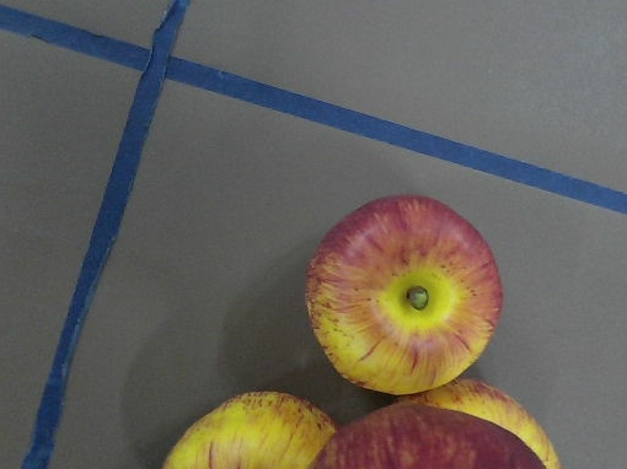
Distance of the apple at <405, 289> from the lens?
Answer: Its depth is about 0.19 m.
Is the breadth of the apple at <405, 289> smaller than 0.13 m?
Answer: Yes
